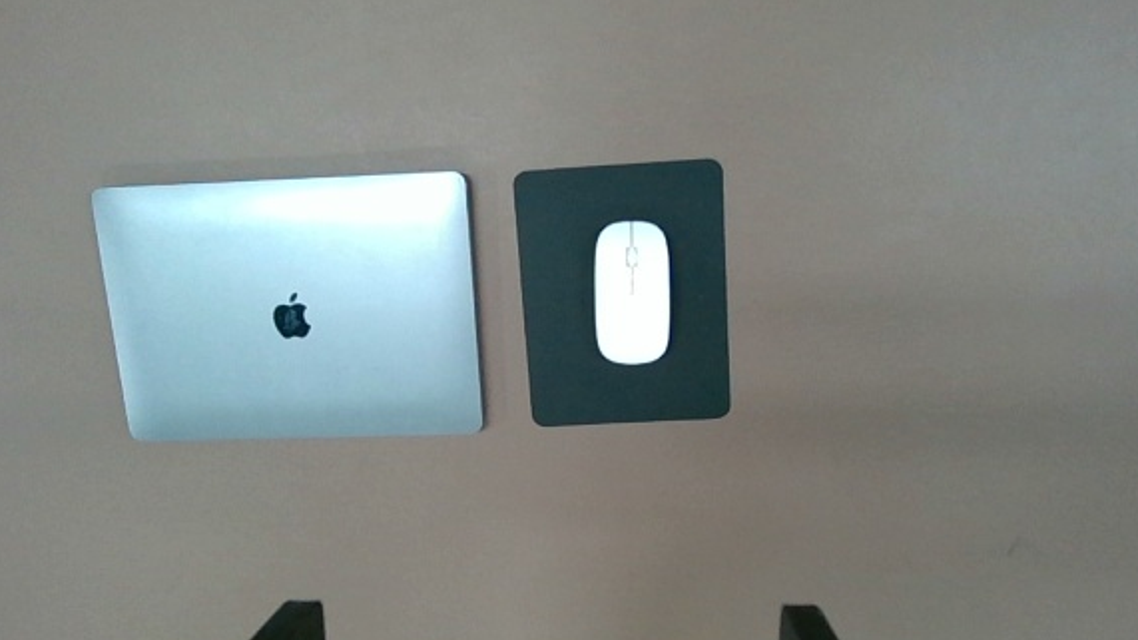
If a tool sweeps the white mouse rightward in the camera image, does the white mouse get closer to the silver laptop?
No
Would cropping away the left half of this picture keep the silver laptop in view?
No
